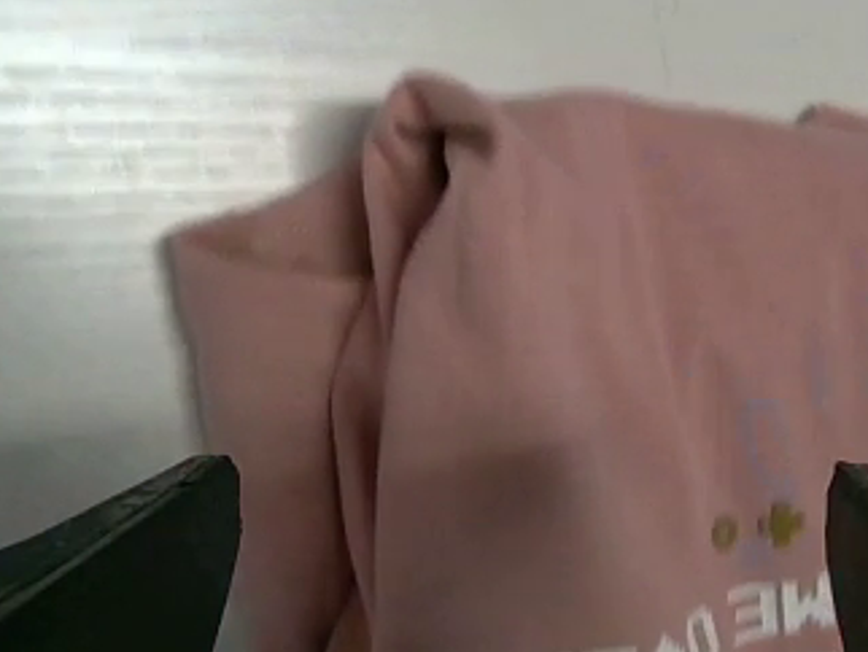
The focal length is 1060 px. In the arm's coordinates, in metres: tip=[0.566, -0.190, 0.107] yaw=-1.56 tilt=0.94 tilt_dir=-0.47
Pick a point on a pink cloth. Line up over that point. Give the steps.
Pink cloth: pixel (540, 370)
Where the gripper would land: (352, 427)
Error right in the image: about 0.033 m
Error up in the image: about 0.012 m
Image right, in the arm's axes = (cos(yaw), sin(yaw)) = (cos(-1.56), sin(-1.56)) = (0.011, -1.000)
Image up, in the arm's axes = (-sin(yaw), cos(yaw)) = (1.000, 0.011)
Move = error right * image right + error up * image up = 0.033 * (0.011, -1.000) + 0.012 * (1.000, 0.011) = (0.012, -0.033) m
Target = tip + move = (0.566, -0.190) + (0.012, -0.033) = (0.578, -0.223) m
Distance to move = sqrt(0.012^2 + (-0.033)^2) = 0.035 m
Lined up before the move (within 0.02 m)? 0.035 >= 0.02, so no
